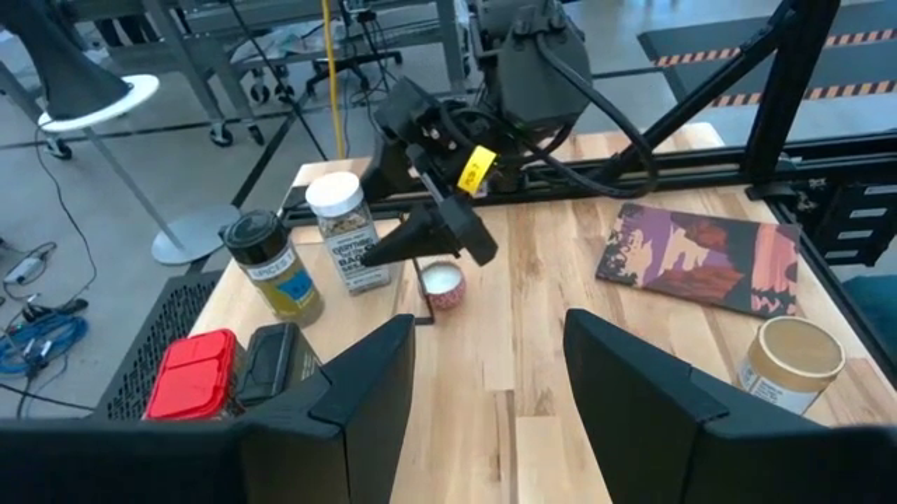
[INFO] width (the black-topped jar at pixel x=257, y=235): 4.2 cm
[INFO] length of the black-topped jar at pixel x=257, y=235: 11.1 cm
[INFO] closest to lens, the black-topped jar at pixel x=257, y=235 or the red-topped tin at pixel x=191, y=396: the red-topped tin
